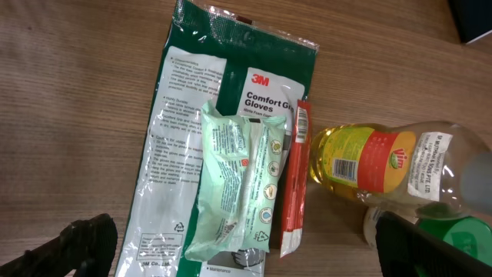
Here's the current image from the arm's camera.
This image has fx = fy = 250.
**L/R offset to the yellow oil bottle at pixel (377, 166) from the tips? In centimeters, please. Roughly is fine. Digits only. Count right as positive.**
+9

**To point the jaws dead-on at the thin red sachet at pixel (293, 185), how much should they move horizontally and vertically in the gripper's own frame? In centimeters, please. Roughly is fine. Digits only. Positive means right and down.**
+4, +7

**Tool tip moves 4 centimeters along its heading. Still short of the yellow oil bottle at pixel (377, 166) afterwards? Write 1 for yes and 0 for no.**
1

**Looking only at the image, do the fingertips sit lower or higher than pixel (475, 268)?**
higher

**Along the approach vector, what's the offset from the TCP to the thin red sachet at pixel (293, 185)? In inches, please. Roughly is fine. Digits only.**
5

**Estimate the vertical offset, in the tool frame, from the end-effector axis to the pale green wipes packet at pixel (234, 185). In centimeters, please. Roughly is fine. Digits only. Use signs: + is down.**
+4

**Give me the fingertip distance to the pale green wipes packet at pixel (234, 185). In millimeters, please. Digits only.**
96

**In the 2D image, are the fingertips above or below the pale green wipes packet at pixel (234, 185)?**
below

